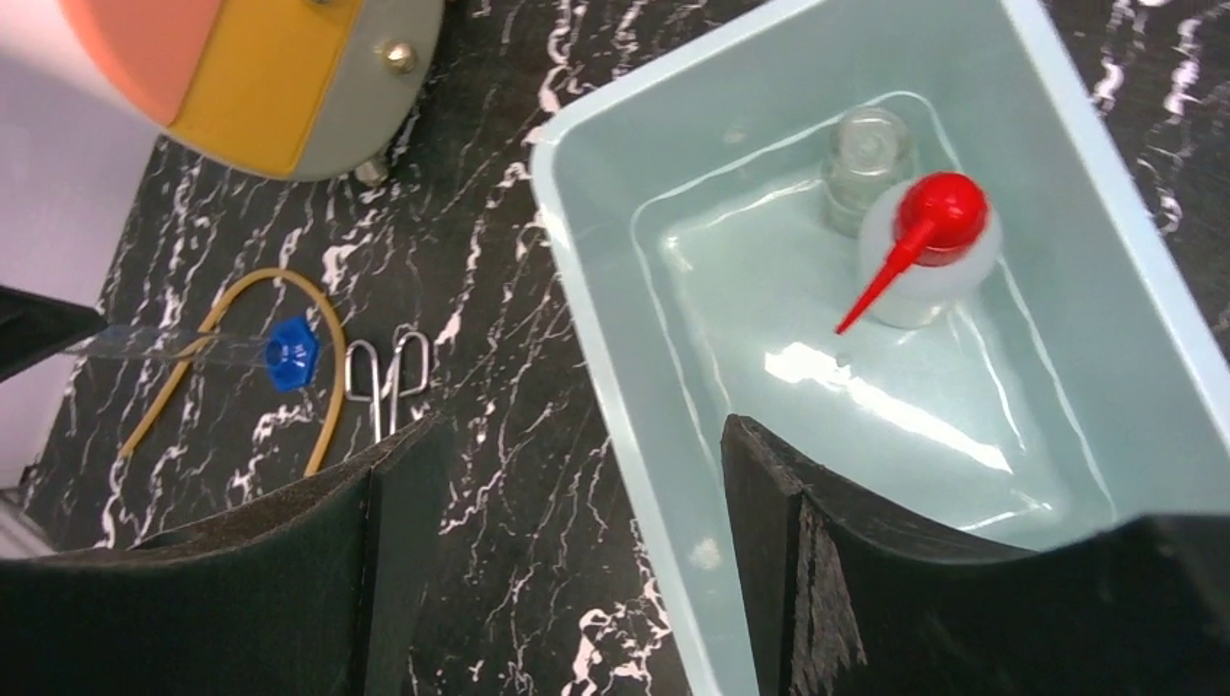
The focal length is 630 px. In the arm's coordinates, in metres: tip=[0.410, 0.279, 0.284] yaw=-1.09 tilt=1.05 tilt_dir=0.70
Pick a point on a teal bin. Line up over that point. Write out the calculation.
Teal bin: at (609, 290)
Spot straight below the gripper: (744, 434)
Gap right in the image ~ -0.047 m
Gap up in the image ~ 0.070 m
Image right, in the arm's axes = (cos(yaw), sin(yaw)) = (cos(-1.09), sin(-1.09)) = (0.462, -0.887)
Image up, in the arm's axes = (-sin(yaw), cos(yaw)) = (0.887, 0.462)
Move = gap right * image right + gap up * image up = -0.047 * (0.462, -0.887) + 0.070 * (0.887, 0.462) = (0.040, 0.074) m
Goal = tip + move = (0.410, 0.279) + (0.040, 0.074) = (0.450, 0.353) m
Distance to move = sqrt(0.040**2 + 0.074**2) = 0.084 m
Lined up already (within 0.02 m)? 0.084 >= 0.02, so no
